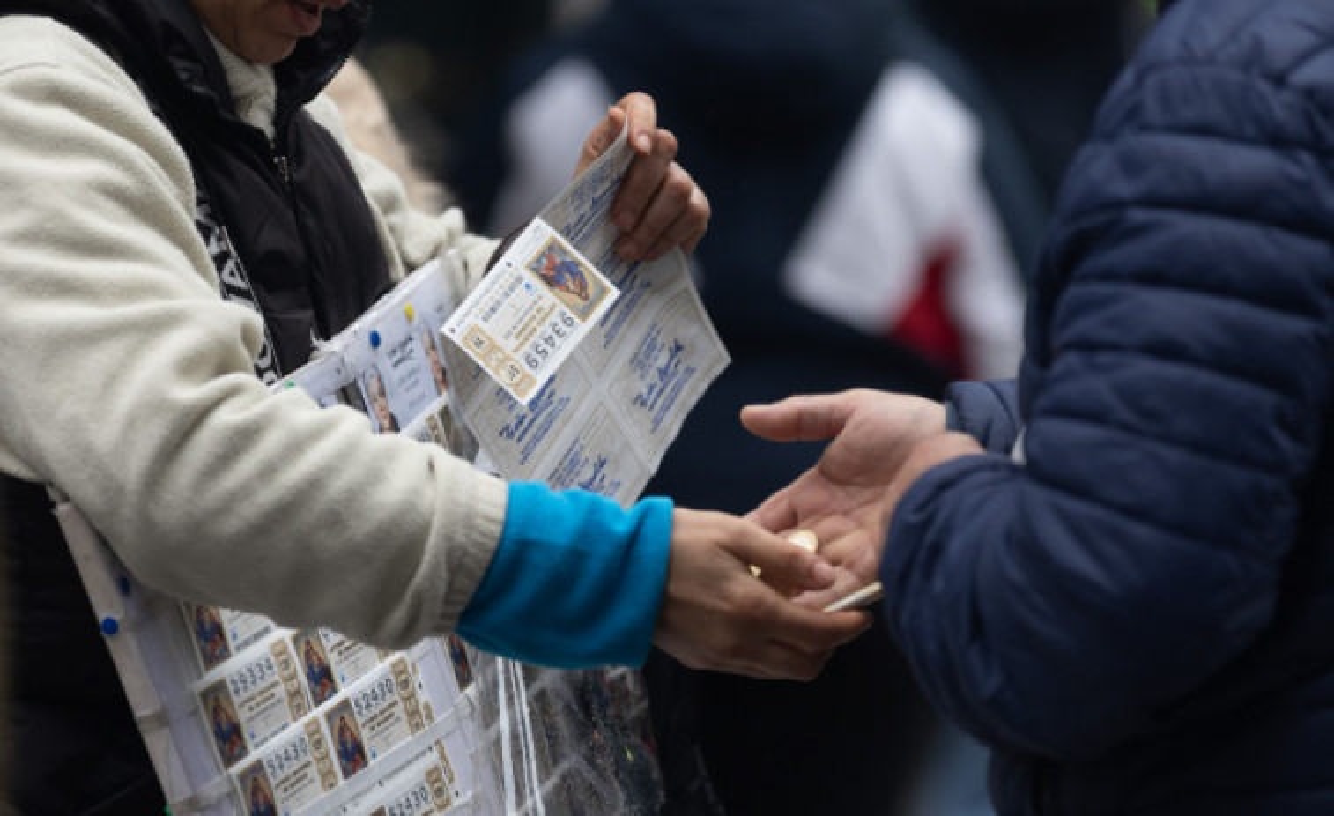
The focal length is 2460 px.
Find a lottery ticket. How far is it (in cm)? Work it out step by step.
Pixel: (531, 311)
Edge pixels: (485, 369), (577, 251)
Size in the image = √((577 − 485)² + (369 − 251)²) = 150 px
Real size ≈ 10.3 cm
Distance = focal length × real size ÷ size in the image = 2460 × 10.3 ÷ 150 = 168.9 cm
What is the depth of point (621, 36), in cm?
222.9
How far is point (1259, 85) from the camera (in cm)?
122.3
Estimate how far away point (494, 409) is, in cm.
171.3
